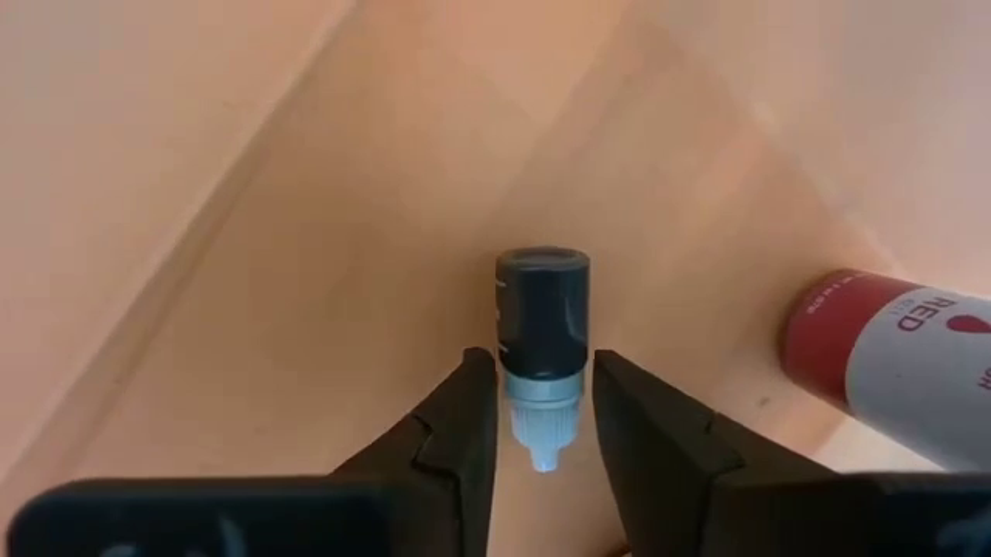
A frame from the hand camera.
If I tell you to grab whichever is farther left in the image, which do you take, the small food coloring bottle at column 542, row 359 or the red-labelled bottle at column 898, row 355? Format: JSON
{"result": "the small food coloring bottle"}
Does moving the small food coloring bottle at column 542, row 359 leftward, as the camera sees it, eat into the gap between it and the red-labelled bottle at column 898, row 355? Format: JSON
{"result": "no"}
